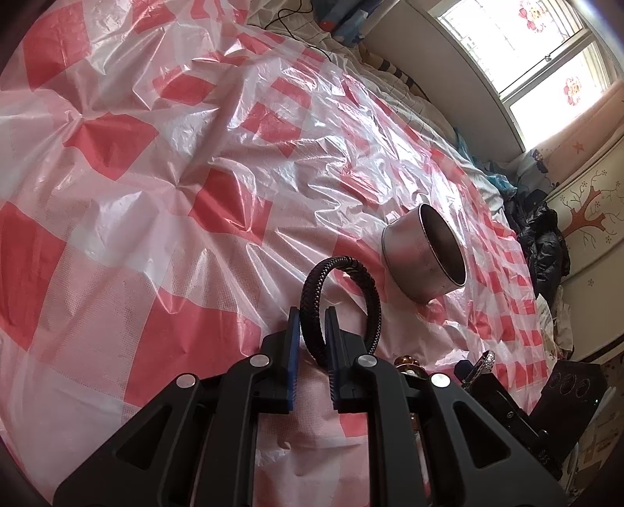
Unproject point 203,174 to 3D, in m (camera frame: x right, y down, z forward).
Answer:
(-0.076, -0.057, 0.154)

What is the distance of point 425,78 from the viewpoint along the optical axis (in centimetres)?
79.4

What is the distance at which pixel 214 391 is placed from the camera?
6.9 centimetres

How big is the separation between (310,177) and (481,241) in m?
0.49

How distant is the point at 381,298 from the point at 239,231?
124 millimetres

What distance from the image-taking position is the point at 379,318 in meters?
0.16

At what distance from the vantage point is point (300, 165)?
210 mm

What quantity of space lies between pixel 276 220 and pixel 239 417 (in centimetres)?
13.8

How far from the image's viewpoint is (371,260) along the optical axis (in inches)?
8.18

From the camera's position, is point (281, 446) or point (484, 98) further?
point (484, 98)

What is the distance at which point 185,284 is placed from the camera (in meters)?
0.10

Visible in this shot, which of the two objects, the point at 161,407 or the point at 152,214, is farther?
the point at 152,214

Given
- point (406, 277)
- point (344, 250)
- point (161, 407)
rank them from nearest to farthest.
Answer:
1. point (161, 407)
2. point (344, 250)
3. point (406, 277)

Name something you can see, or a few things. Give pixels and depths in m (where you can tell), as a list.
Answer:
- crinkled red-and-white checked plastic sheet (195, 176): 0.151 m
- black braided bracelet (343, 296)
- window (546, 51)

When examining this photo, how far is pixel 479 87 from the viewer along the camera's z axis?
748mm

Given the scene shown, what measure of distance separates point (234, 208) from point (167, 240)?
59 mm

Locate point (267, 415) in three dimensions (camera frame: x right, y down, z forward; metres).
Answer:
(-0.018, 0.070, 0.086)

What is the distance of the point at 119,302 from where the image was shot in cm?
7.5
